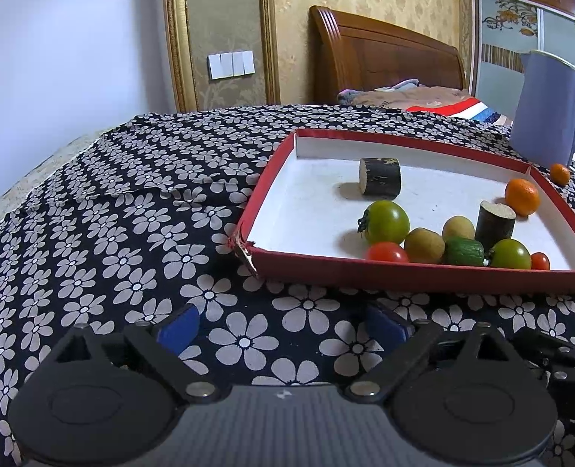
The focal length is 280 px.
**Question:** Please report the distance between the lens and the spot at (328,126). Use centimeters.
**Answer:** 44.0

**Question:** is the spot at (423,270) further away than 20 centimeters from cam
True or false?
**Answer:** false

**Question:** how much further back is the spot at (499,153) compared to the spot at (234,278)
Use centimeters.
**Answer:** 20.6

**Question:** Out of the spot at (274,5) and the spot at (413,361), which is closer in?
**Answer:** spot at (413,361)

**Question:** Distance from the spot at (423,270) to the spot at (274,5), in centimeters?
**Answer:** 110.0

**Question:** Depth reading at the spot at (305,247), in centimeters?
**Answer:** 20.2

